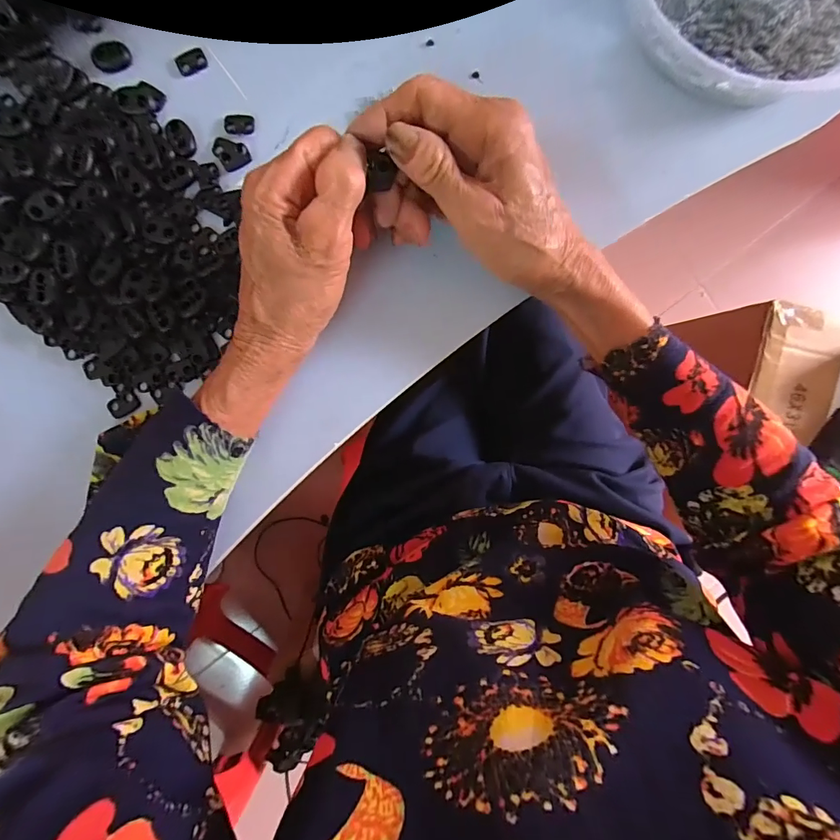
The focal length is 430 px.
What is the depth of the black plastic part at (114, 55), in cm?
25.5
